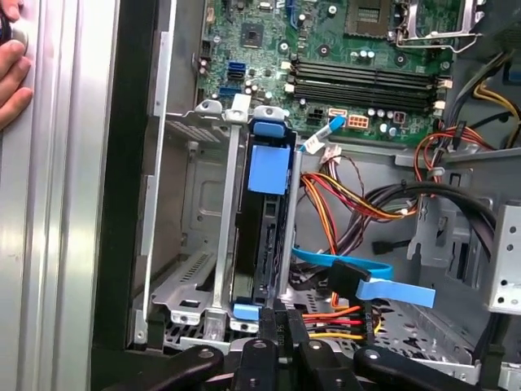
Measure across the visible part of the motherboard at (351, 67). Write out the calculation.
Physical size ≈ 23.7 cm
Endpoints: (200, 54), (448, 76)
Size in the image = sqrt((448 - 200)^2 + (76 - 54)^2) = 249 px
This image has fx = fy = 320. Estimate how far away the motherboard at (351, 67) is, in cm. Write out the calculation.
Depth = focal length * physical size / size in the image = 320 * 23.7 / 249 = 30.5 cm
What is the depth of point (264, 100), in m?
0.317
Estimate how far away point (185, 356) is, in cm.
10.2
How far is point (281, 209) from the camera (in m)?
0.191
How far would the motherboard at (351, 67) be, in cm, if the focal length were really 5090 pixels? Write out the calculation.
Depth = focal length * physical size / size in the image = 5090 * 23.7 / 249 = 484.5 cm
